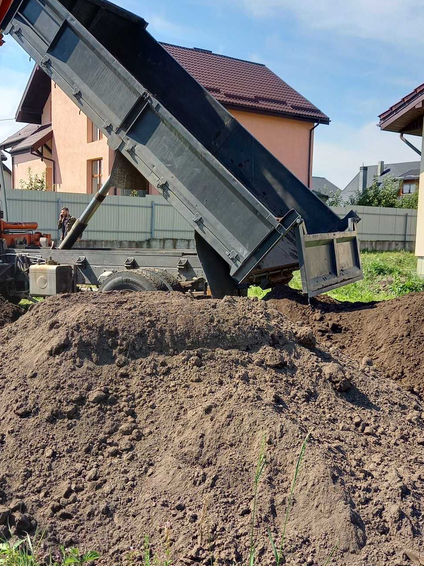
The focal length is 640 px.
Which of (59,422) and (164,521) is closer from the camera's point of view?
(164,521)

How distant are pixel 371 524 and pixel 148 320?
1977 millimetres

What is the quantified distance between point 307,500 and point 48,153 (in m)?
27.7

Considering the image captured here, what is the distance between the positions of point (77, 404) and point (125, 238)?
20578 mm

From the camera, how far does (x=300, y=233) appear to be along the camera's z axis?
669 centimetres

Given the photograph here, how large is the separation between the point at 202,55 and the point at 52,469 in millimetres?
26803

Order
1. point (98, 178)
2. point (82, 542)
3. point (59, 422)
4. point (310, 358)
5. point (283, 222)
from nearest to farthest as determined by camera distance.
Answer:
point (82, 542) < point (59, 422) < point (310, 358) < point (283, 222) < point (98, 178)

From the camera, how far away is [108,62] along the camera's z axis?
710cm

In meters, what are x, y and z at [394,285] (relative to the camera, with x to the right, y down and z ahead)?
(3.66, 0.05, 13.00)

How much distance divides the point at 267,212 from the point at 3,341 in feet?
9.40

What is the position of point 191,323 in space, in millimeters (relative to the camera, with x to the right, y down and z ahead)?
(-145, 284, 4444)

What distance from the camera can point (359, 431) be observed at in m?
4.09

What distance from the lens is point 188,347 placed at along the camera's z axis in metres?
4.32

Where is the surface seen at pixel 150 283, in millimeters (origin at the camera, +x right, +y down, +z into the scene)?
(-697, 12, 7246)

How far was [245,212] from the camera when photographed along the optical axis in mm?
6539

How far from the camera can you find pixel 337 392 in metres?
4.46

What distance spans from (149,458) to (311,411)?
1.12m

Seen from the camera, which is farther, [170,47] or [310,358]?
[170,47]

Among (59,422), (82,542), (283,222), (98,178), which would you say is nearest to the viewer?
(82,542)

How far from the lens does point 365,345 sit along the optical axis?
6.56m

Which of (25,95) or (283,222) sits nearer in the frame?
(283,222)

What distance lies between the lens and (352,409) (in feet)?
14.2

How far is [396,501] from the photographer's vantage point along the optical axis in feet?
11.0
